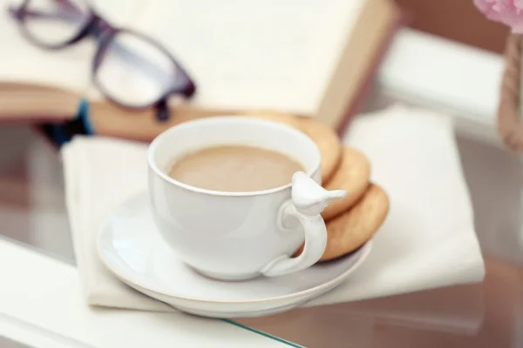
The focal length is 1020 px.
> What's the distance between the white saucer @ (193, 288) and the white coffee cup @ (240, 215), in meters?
0.052 m
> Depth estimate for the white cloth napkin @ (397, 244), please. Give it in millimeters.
564 mm
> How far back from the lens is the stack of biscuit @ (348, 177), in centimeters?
55.5 cm
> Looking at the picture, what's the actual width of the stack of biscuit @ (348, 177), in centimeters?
7.3 cm
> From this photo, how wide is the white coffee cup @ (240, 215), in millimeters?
93 mm
